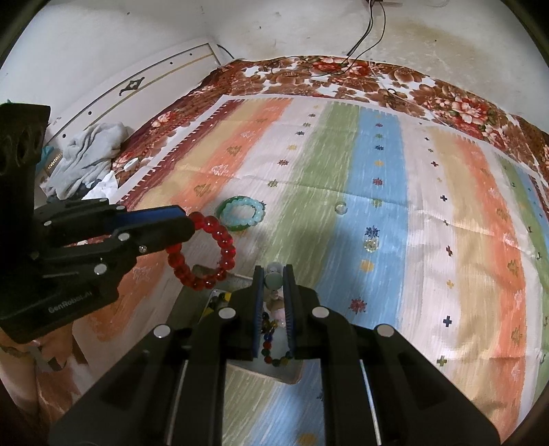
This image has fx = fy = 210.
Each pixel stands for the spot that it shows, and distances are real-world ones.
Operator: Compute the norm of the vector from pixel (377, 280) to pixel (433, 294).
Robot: ~9.0 cm
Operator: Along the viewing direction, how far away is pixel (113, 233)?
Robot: That's 9.4 cm.
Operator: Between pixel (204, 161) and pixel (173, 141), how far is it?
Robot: Around 21.0 cm, point to point.
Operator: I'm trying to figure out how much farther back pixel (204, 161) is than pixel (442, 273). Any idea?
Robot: I'd say 23.7 cm.
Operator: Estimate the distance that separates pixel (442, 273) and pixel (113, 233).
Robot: Close to 37.2 cm.
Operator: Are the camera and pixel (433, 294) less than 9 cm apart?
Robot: No.
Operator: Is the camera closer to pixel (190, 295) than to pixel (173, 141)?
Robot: Yes.
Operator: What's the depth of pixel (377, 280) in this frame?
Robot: 25.0 cm from the camera.
